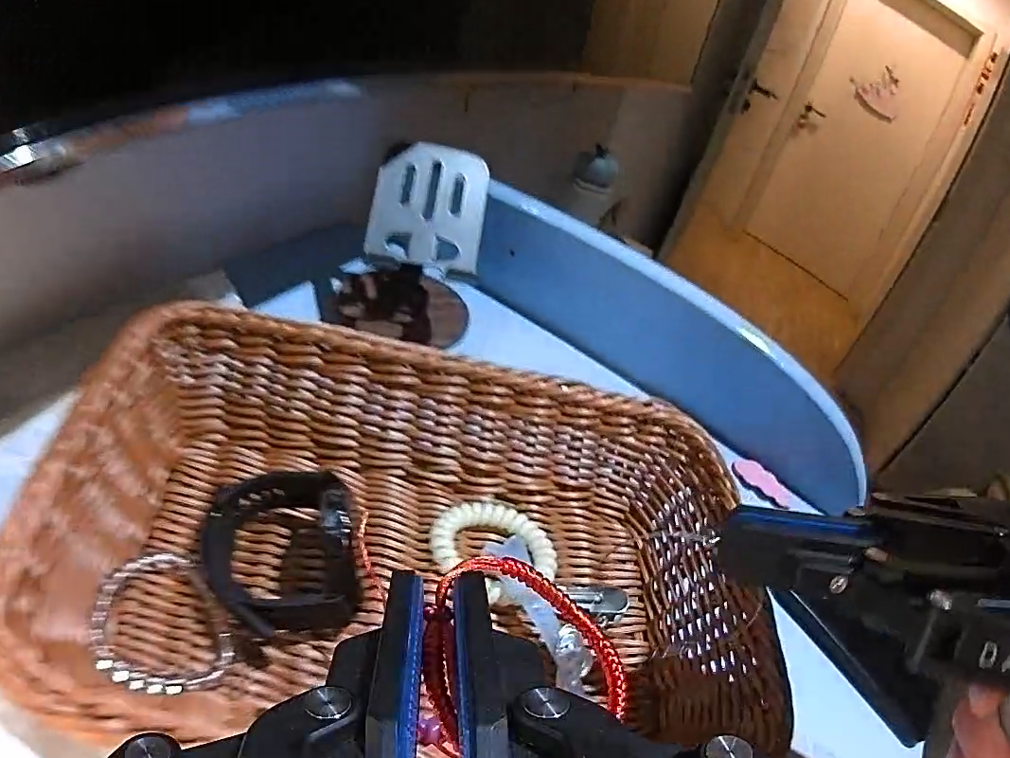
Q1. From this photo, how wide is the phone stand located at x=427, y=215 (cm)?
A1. 7.1 cm

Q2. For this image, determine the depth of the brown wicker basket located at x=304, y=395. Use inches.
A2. 10.7 in

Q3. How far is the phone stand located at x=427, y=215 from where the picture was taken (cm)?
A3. 34.5 cm

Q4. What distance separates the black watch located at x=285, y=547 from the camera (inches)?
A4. 9.3 in

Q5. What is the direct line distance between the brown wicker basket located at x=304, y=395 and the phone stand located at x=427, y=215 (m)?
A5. 0.149 m

